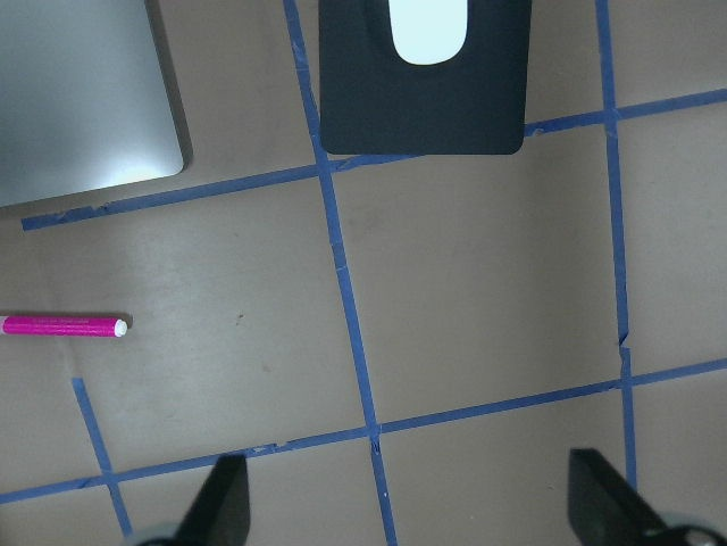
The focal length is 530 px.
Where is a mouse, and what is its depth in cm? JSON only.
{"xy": [431, 30], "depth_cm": 39.2}
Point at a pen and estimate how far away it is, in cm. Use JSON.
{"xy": [64, 328], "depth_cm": 44.0}
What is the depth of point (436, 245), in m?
0.449
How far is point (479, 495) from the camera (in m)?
0.508
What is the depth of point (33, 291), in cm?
44.2
